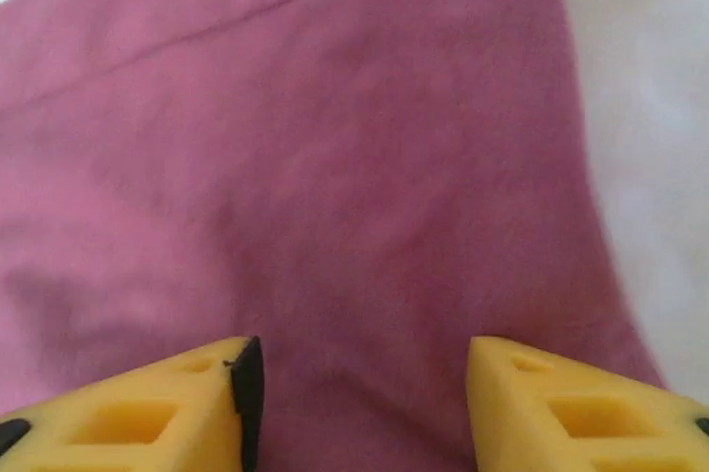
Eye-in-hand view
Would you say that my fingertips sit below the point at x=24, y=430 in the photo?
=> No
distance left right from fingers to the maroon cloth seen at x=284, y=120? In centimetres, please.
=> Left: 1.6 cm
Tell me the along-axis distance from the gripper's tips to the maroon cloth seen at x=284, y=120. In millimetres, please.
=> 30 mm
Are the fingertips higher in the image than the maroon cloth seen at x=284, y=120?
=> No
